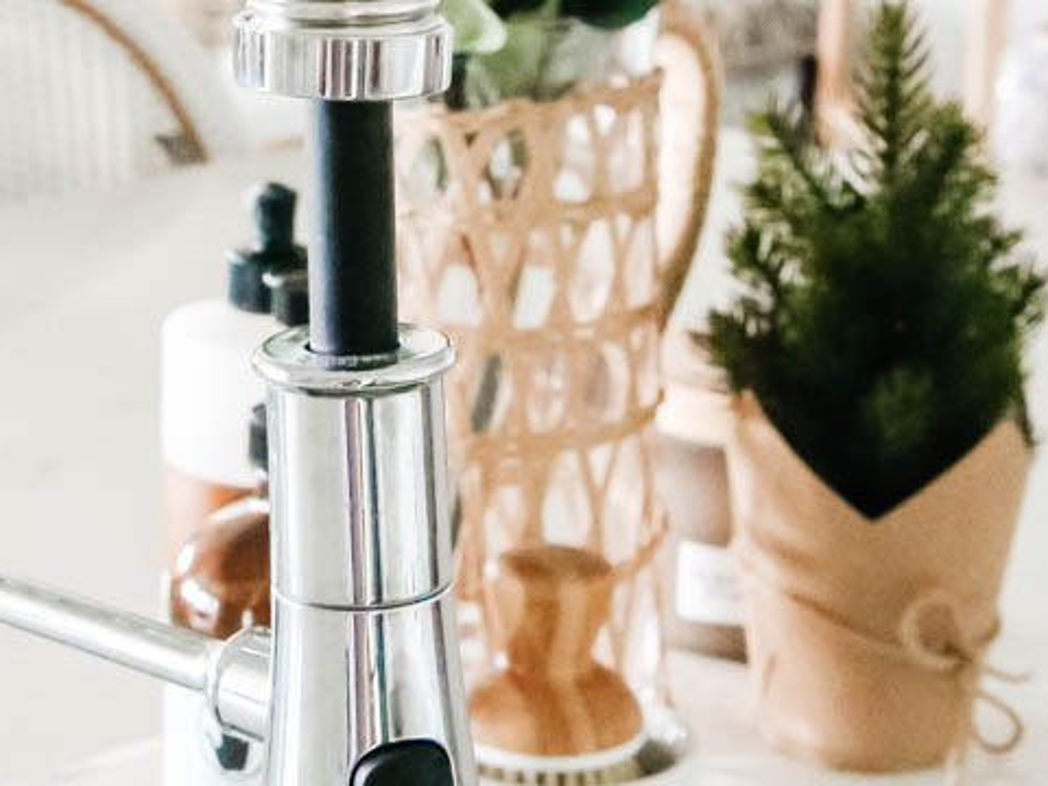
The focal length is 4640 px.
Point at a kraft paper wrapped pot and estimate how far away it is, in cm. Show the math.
Pixel: (870, 599)
Opposite edges: (756, 400), (880, 773)
Size in the image = √((880 − 756)² + (773 − 400)²) = 393 px
Actual size ≈ 10.3 cm
Distance = focal length × actual size / size in the image = 4640 × 10.3 / 393 = 121.6 cm
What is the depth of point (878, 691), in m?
1.214
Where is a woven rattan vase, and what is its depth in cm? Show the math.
Pixel: (562, 311)
Opposite edges: (581, 81), (634, 691)
Size in the image = √((634 − 581)² + (691 − 81)²) = 612 px
Actual size ≈ 14.9 cm
Distance = focal length × actual size / size in the image = 4640 × 14.9 / 612 = 113.0 cm
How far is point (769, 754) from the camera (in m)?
1.234
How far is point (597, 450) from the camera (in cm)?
113.9
